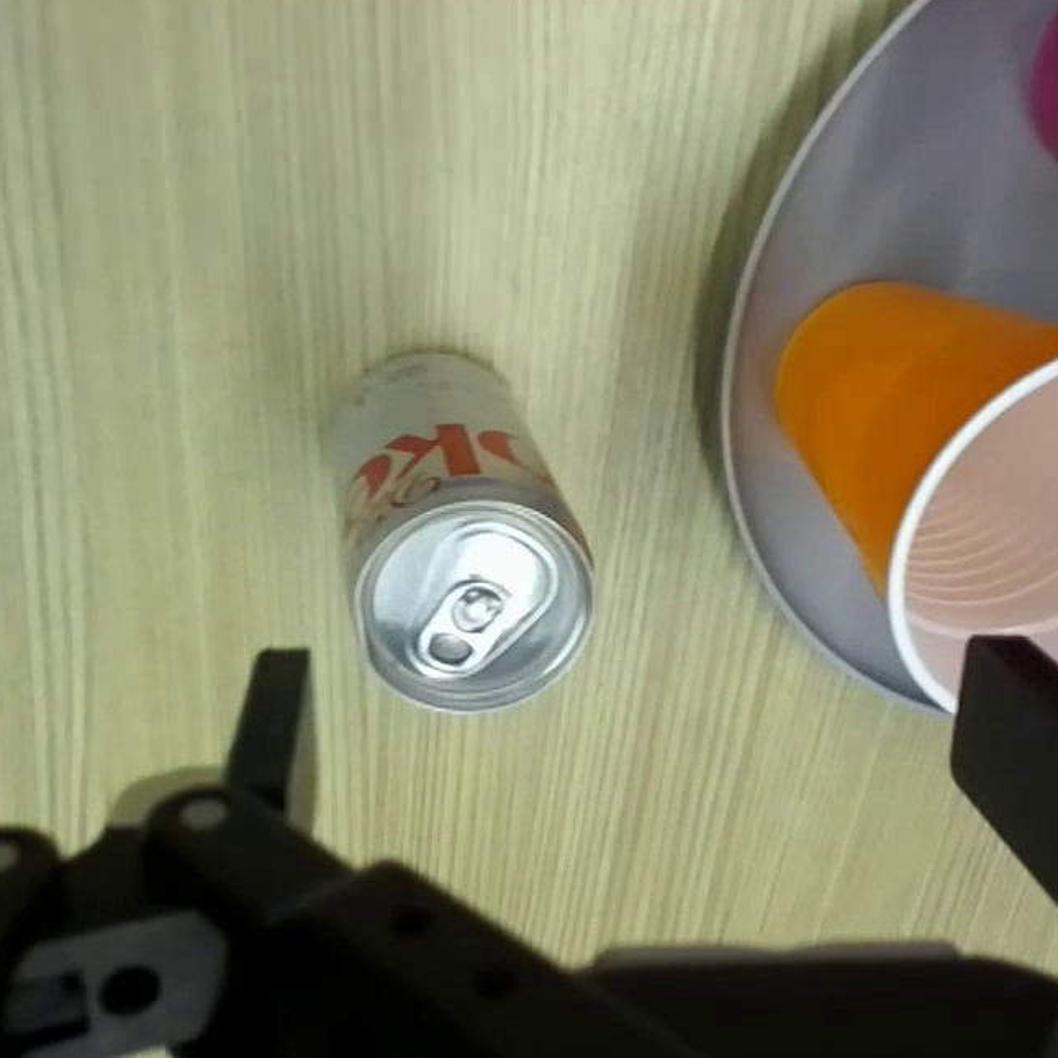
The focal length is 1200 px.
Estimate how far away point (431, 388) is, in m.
0.31
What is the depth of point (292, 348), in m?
0.34
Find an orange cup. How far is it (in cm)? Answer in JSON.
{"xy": [906, 352], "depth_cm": 28.5}
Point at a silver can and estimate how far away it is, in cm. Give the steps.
Position in the image: (462, 538)
Edges: (347, 558), (566, 503)
Span in pixels = sqrt((566 - 347)^2 + (558 - 503)^2) = 226 px
Real span: about 4.9 cm
Depth = focal length * real span / span in pixels = 1200 * 4.9 / 226 = 26.0 cm
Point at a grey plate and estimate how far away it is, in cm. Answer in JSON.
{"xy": [929, 197], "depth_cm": 33.2}
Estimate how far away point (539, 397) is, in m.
0.36
